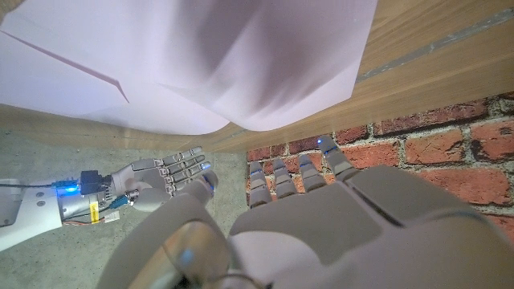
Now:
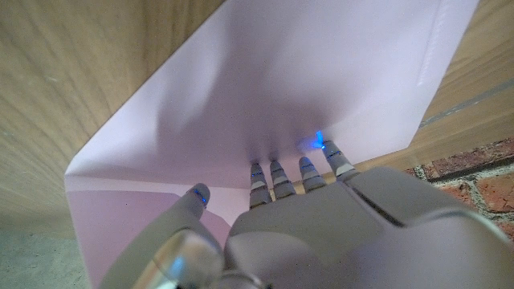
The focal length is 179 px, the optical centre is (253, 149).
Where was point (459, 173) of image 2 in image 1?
[397, 133]
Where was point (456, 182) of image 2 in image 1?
[392, 140]
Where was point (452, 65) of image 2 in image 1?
[374, 21]
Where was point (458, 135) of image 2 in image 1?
[397, 96]
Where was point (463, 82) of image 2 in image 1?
[388, 40]
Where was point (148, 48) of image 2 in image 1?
out of view
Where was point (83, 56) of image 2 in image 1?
out of view
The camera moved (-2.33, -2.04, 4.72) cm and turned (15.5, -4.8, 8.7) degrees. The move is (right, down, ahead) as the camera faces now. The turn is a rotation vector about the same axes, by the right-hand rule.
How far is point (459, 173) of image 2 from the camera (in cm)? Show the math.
Match in image 1: (397, 133)
Lens distortion: small
With the camera's turn undone = (397, 133) rotated by (-15.5, 4.8, -8.7) degrees = (422, 158)
Parallax in x = 422 − 459 = -37 px
Pixels from centre = 422 − 253 = 169 px
Depth = (focal length × move right − pixels from centre × move ahead) / parallax = (179 × (-2.33) − 169 × 4.72) / (-37) = (-417.07 − 797.68) / (-37) = -1214.75 / (-37) = 32.8 cm
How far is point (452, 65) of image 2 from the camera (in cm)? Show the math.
Match in image 1: (374, 21)
Lens distortion: small, but non-square pixels can throw off triangulation
Depth by eye ≈ 10.8 cm
